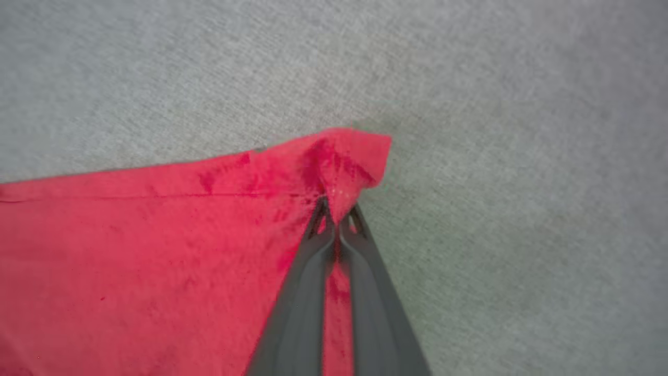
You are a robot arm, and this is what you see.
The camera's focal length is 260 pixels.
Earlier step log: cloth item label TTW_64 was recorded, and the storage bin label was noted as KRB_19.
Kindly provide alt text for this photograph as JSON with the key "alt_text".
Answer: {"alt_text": "Close view of a two-fingered gripper at the corner of a cloth lying on a plain surface"}
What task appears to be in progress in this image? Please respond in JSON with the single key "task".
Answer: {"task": "Gripping and manipulating a piece of fabric, possibly to fold or spread it"}
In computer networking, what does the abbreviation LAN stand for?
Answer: Local area network
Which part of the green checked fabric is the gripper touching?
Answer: The fabric is plain red, not green checked; its corner.
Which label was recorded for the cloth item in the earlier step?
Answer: The label recorded for the cloth item was TTW_64.
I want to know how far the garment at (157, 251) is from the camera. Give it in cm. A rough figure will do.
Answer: 12
